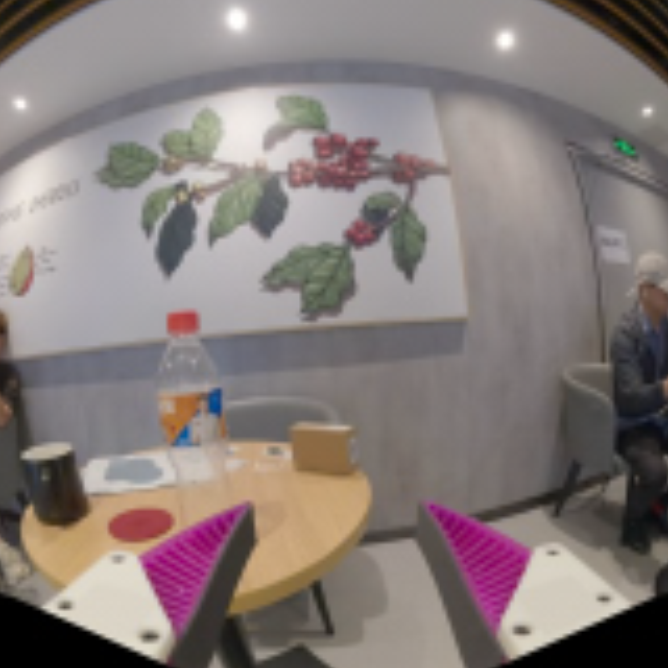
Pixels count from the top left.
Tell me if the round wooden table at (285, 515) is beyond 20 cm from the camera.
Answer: yes
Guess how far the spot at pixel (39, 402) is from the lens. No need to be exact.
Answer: roughly 144 cm
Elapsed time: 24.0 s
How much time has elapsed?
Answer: 24.0 seconds have elapsed.
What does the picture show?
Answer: An open gripper faces a round wooden table with a bottle, a dark mug, a small box and a red mat, in a café-like room with a large plant picture on the wall and people seated at the sides.
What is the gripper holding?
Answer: The gripper isn't holding anything.
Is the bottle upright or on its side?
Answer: Upright
